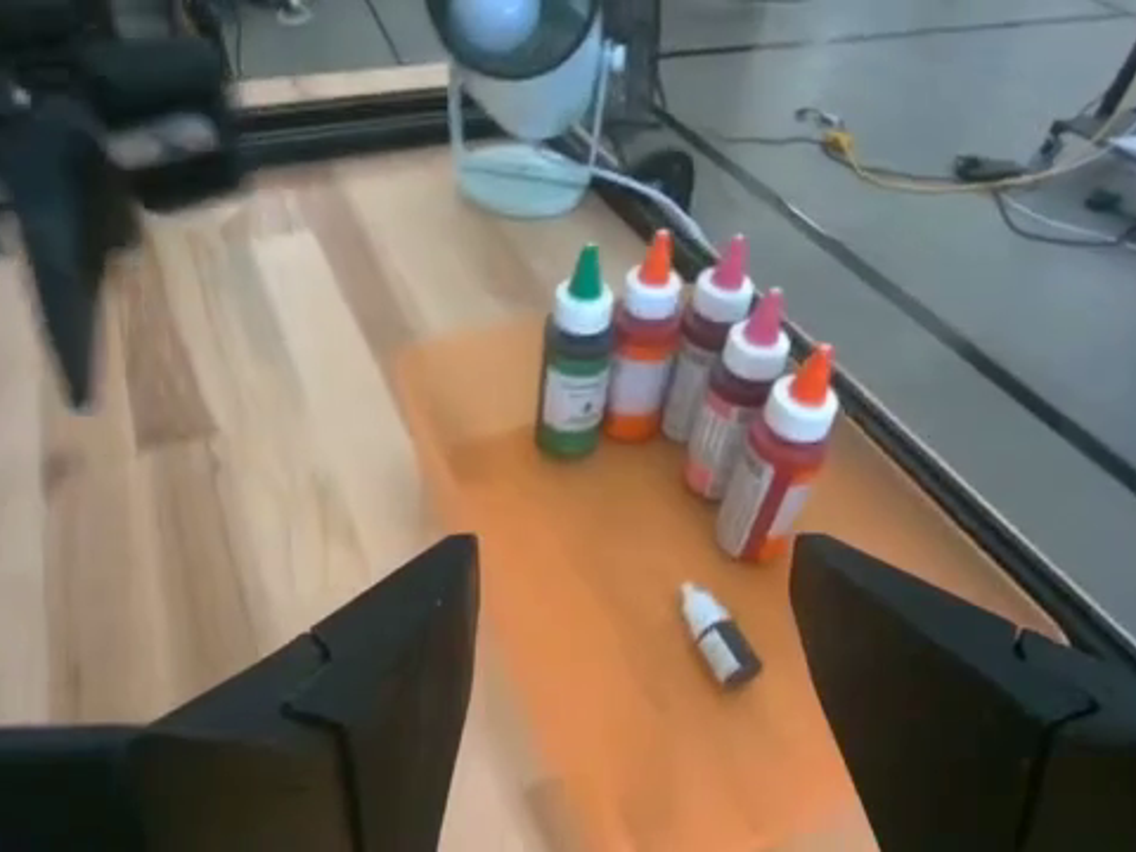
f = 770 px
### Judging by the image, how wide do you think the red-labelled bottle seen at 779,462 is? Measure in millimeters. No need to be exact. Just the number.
33

